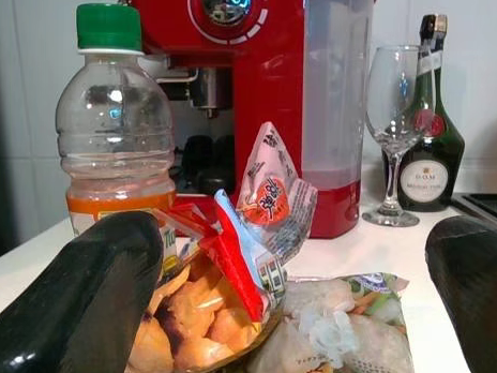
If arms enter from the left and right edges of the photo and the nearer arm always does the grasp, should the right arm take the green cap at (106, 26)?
No

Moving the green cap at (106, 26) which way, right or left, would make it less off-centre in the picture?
Right

